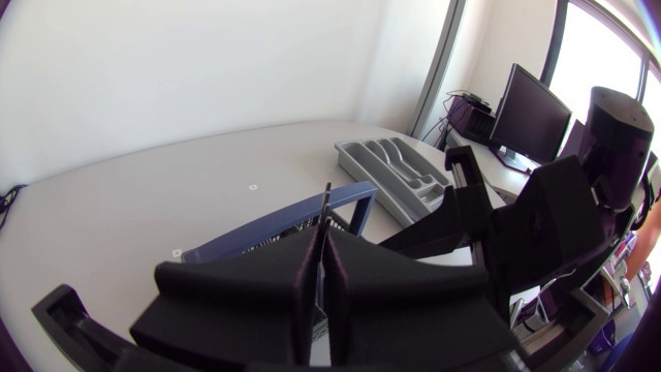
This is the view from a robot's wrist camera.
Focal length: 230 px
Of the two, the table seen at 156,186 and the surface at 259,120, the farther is the surface at 259,120.
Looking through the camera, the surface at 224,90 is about 62.0 centimeters away.
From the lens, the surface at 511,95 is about 86.4 centimeters away.
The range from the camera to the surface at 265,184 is 53.6 centimeters.
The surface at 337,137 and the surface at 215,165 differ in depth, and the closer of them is the surface at 215,165.
